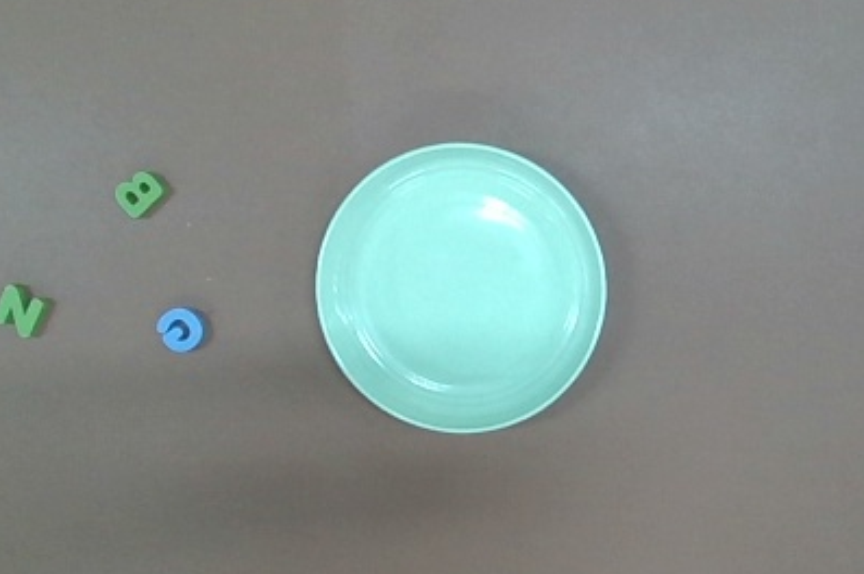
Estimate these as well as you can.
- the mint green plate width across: 198 millimeters
